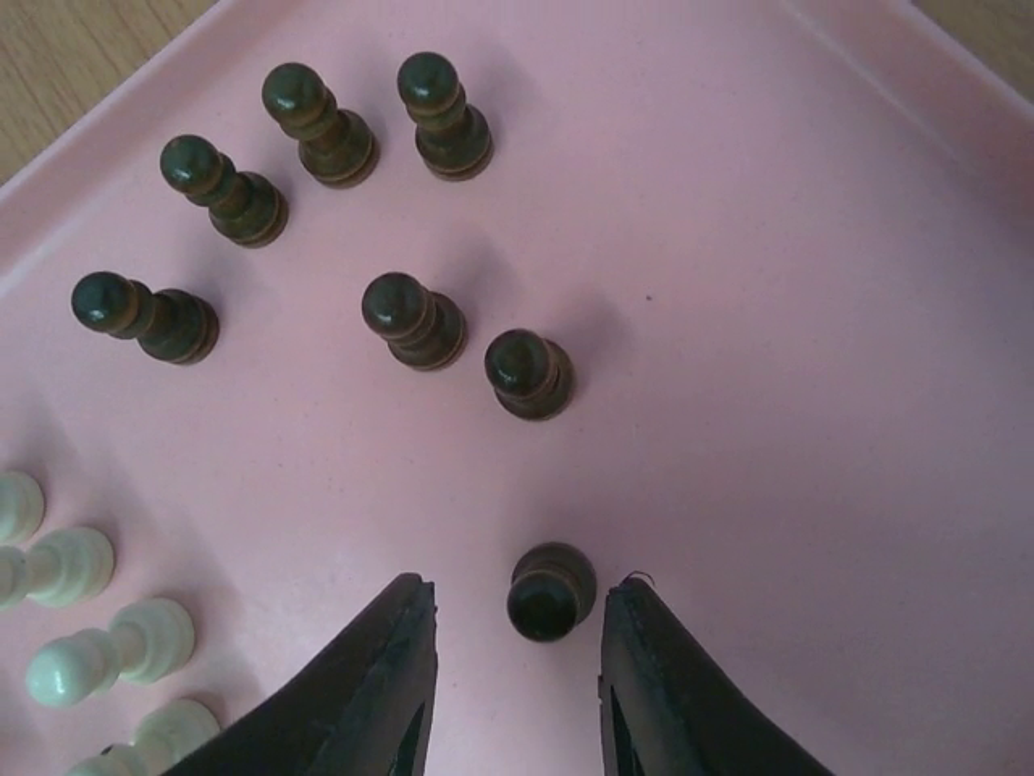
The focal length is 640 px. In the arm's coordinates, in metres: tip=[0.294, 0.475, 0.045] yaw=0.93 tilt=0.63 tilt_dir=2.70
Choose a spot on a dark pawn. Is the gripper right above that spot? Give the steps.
Dark pawn: pixel (454, 138)
Spot straight below the gripper: (525, 610)
Offset right in the picture: about -0.015 m
Offset up in the picture: about 0.086 m
Picture right, in the arm's axes = (cos(yaw), sin(yaw)) = (cos(0.93), sin(0.93)) = (0.598, 0.802)
Picture up, in the arm's axes = (-sin(yaw), cos(yaw)) = (-0.802, 0.598)
Move = offset right * picture right + offset up * picture up = -0.015 * (0.598, 0.802) + 0.086 * (-0.802, 0.598) = (-0.078, 0.039) m
Target = tip + move = (0.294, 0.475) + (-0.078, 0.039) = (0.216, 0.514) m
Distance to move = sqrt((-0.078)^2 + 0.039^2) = 0.087 m
Lined up (within 0.02 m)? 0.087 >= 0.02, so no
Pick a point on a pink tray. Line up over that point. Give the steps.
Pink tray: pixel (760, 206)
Spot straight below the gripper: (525, 610)
Offset right in the picture: about 0.044 m
Offset up in the picture: about 0.074 m
Picture right, in the arm's axes = (cos(yaw), sin(yaw)) = (cos(0.93), sin(0.93)) = (0.598, 0.802)
Picture up, in the arm's axes = (-sin(yaw), cos(yaw)) = (-0.802, 0.598)
Move = offset right * picture right + offset up * picture up = 0.044 * (0.598, 0.802) + 0.074 * (-0.802, 0.598) = (-0.033, 0.080) m
Target = tip + move = (0.294, 0.475) + (-0.033, 0.080) = (0.261, 0.555) m
Distance to move = sqrt((-0.033)^2 + 0.080^2) = 0.087 m
Lined up before moving (within 0.02 m)? 0.087 >= 0.02, so no
